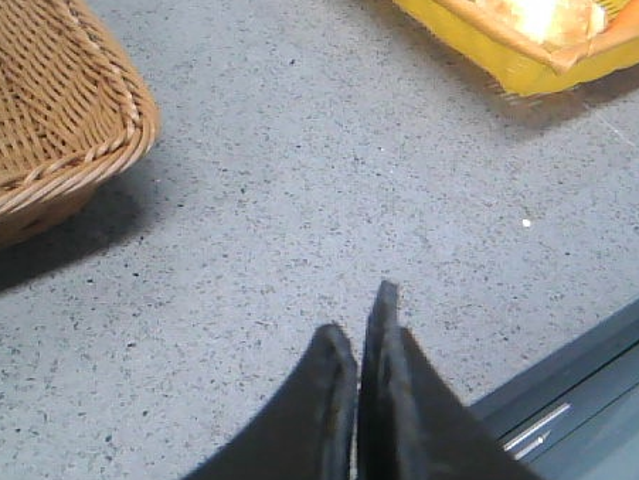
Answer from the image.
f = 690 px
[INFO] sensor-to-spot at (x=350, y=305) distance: 33.3 cm.
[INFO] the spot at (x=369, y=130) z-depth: 41.2 cm.
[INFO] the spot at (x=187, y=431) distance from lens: 29.0 cm.
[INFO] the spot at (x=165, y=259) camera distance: 34.2 cm.
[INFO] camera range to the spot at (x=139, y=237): 35.0 cm.
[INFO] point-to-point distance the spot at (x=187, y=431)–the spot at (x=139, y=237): 10.5 cm.
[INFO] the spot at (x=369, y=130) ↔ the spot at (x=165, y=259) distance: 14.6 cm.
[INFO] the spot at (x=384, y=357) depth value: 10.3 cm.
